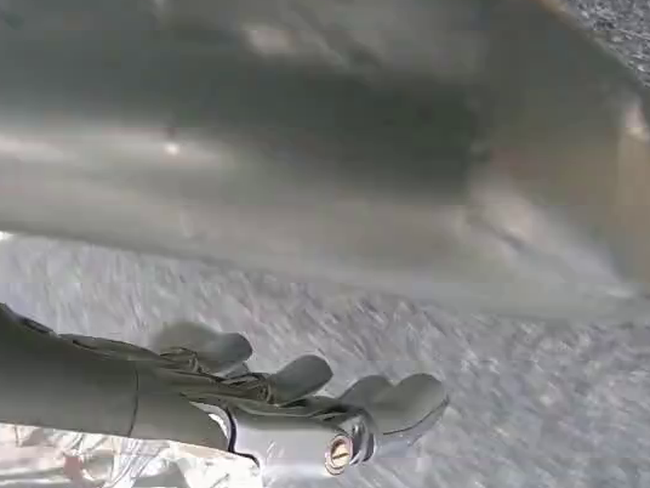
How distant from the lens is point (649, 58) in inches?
21.51

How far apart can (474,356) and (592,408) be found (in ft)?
0.502

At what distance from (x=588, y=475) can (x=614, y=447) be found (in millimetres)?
56

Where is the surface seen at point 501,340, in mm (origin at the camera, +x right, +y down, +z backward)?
(230, 127, -695)

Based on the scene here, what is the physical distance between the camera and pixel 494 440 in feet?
2.426

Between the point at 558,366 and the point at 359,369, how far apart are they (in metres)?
0.280

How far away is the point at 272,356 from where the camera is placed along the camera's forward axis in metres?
0.876

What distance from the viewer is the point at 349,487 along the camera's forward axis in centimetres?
88.1

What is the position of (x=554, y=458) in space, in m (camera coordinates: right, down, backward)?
(0.307, 0.287, -0.707)

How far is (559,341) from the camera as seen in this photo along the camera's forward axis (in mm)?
662

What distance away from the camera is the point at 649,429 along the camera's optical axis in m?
0.644

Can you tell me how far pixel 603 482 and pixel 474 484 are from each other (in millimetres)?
171

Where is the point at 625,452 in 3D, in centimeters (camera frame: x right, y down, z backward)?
(37.5, 26.1, -66.4)

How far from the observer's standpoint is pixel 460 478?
2.560ft

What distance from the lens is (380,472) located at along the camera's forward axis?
84.5 centimetres

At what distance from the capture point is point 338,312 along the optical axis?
79.3 centimetres

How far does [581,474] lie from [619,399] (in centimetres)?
12.4
